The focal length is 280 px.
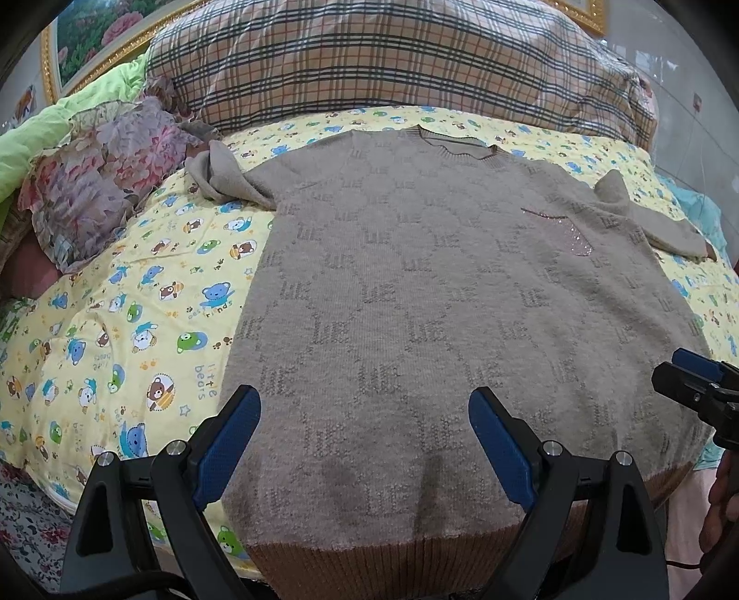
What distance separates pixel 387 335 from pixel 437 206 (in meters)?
0.185

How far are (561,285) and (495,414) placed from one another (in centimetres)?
19.9

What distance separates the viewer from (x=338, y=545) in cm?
11.5

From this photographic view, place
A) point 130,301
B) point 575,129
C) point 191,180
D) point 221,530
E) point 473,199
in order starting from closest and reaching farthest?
point 221,530, point 130,301, point 473,199, point 191,180, point 575,129

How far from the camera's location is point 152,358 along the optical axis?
0.188m

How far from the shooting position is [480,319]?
0.641 feet

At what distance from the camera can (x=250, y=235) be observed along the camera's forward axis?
0.295 m

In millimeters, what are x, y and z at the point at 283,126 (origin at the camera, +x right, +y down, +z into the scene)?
(-162, -371, 474)

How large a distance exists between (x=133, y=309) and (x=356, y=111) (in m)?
0.524

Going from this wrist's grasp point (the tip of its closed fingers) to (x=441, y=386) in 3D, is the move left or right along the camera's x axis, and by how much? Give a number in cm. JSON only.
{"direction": "right", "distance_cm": 4.7}

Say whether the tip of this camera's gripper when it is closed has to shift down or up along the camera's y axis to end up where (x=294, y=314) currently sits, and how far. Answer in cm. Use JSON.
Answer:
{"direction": "up", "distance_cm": 3.1}

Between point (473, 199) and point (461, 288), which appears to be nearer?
point (461, 288)

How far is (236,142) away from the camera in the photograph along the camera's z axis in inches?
18.37

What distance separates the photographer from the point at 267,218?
31.4 cm

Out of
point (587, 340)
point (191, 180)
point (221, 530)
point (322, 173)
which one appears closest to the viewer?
point (221, 530)

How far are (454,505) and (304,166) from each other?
1.360 feet

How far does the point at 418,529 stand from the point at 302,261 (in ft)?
0.723

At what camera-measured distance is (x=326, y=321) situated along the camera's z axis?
201 mm

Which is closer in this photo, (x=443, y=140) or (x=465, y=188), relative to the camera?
(x=465, y=188)

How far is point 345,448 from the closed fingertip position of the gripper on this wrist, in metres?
0.045

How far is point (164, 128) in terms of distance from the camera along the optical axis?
0.392 meters

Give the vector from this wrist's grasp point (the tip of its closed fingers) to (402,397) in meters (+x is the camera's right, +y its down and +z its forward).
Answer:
(0.023, 0.016, 0.029)

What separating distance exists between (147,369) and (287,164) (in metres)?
0.332

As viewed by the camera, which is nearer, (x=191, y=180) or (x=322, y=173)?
(x=322, y=173)

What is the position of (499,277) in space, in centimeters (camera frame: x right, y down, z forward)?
(11.7, -2.8, 22.6)

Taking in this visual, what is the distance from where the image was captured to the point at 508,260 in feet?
0.790

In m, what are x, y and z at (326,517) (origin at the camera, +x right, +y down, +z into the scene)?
(-0.020, 0.112, 0.124)
